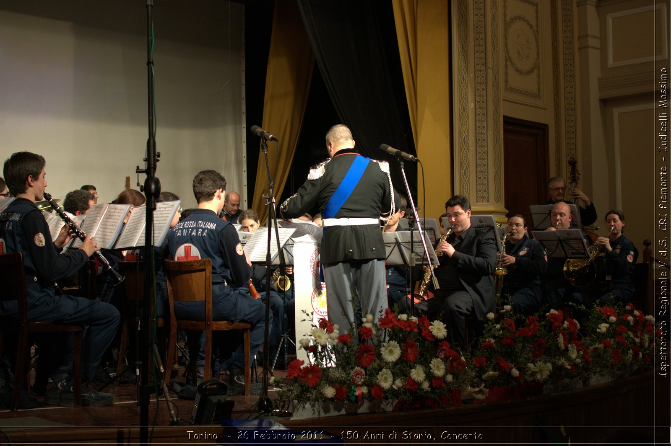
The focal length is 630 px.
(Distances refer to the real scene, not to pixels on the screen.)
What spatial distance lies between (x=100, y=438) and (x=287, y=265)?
8.87 feet

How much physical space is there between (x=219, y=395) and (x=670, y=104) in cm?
804

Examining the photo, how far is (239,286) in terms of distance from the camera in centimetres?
438

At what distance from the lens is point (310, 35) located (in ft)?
23.7

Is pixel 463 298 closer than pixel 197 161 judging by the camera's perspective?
Yes

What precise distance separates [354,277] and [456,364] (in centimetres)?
119

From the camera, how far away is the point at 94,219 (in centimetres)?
408

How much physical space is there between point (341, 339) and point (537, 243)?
3.20m

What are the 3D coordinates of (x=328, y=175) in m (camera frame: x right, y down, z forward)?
(-0.05, -0.33, 4.39)

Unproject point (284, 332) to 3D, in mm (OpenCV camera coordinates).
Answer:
(-427, 921, 5301)

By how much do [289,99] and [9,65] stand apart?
3415mm

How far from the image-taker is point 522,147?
8578 mm

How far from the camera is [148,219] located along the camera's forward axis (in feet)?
9.30

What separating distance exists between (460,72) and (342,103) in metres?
1.46

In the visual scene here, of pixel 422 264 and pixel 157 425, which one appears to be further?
pixel 422 264

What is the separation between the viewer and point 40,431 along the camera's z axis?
2.84m

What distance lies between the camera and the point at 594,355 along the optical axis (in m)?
4.07

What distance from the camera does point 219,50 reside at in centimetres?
889

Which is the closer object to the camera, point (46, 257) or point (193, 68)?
point (46, 257)

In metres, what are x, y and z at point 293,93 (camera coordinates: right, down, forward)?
(-0.57, -1.79, 8.71)

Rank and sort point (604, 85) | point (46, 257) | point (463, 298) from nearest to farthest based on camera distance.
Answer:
point (46, 257) → point (463, 298) → point (604, 85)

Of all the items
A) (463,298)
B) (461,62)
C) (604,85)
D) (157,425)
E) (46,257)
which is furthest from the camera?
(604,85)

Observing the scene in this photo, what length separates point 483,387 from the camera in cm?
348
